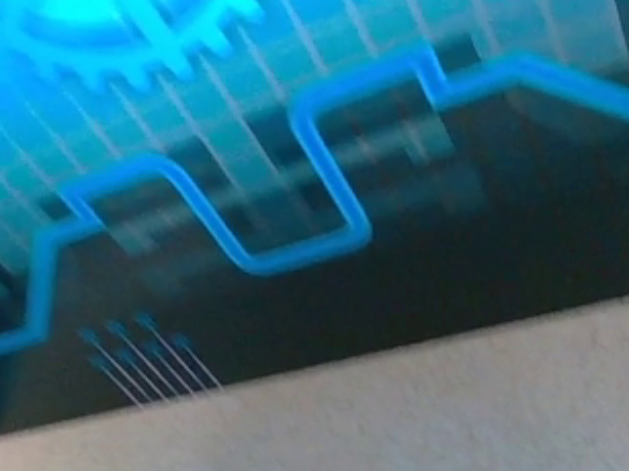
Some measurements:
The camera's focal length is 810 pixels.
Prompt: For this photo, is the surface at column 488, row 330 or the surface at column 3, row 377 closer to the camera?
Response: the surface at column 488, row 330

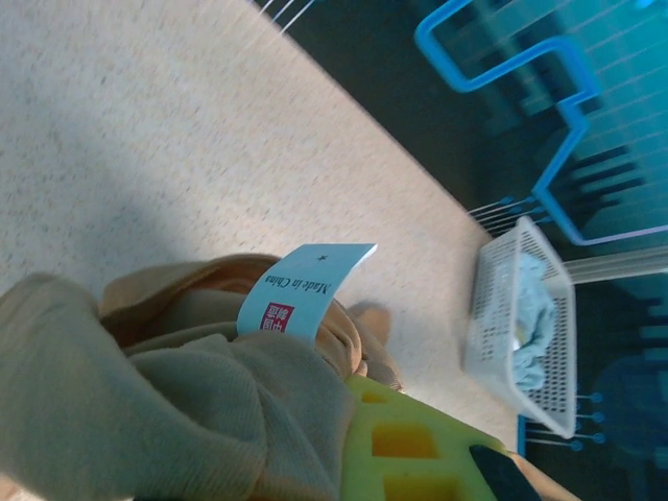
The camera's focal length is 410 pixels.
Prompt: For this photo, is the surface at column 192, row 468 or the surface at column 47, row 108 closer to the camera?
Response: the surface at column 192, row 468

